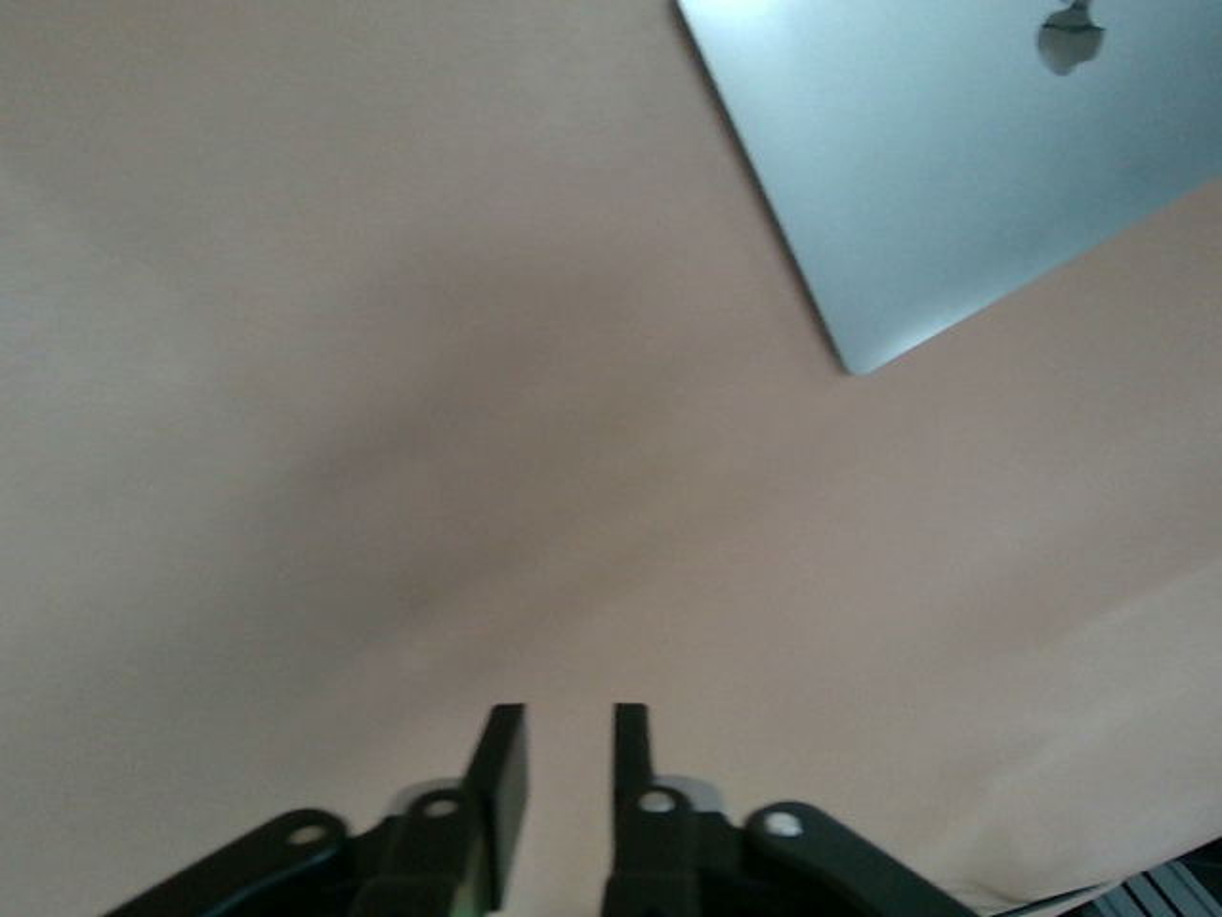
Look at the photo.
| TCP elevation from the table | 241mm |
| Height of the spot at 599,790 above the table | 0mm |
